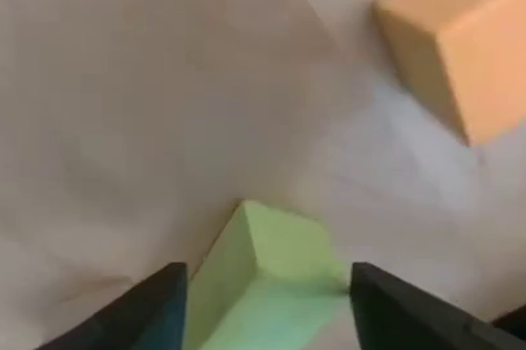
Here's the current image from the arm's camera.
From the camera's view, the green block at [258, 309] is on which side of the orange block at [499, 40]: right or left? left
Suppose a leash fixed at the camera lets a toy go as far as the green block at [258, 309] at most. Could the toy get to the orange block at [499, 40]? yes
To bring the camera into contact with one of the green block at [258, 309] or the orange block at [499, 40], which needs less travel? the orange block
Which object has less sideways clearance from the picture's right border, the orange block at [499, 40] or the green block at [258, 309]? the orange block
